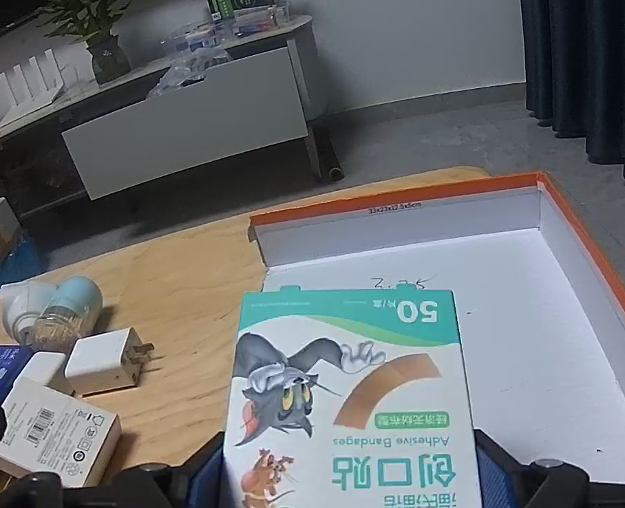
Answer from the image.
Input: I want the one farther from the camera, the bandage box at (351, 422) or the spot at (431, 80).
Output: spot at (431, 80)
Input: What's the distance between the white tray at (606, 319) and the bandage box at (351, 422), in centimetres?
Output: 20.1
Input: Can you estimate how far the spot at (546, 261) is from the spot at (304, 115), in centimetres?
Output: 93.6
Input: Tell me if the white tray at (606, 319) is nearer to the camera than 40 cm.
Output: yes
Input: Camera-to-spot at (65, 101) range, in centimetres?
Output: 127.8
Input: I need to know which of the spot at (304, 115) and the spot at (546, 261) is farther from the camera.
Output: spot at (304, 115)
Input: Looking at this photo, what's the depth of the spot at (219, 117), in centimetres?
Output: 114.8
